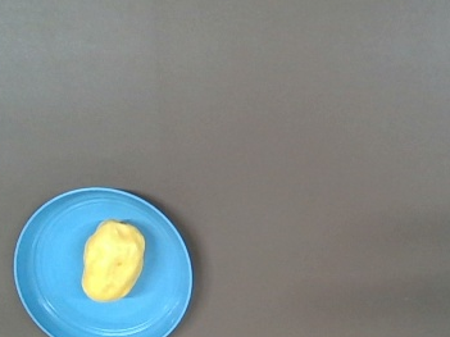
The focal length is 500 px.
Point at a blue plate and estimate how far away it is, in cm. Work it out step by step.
Location: (126, 327)
Opposite edges: (14, 271), (191, 271)
Span in pixels = 191 - 14 = 177 px
True span ≈ 19.9 cm
Depth = focal length × true span / span in pixels = 500 × 19.9 / 177 = 56.2 cm
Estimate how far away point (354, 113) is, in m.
0.529
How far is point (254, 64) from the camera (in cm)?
51.8
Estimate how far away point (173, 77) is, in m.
0.522
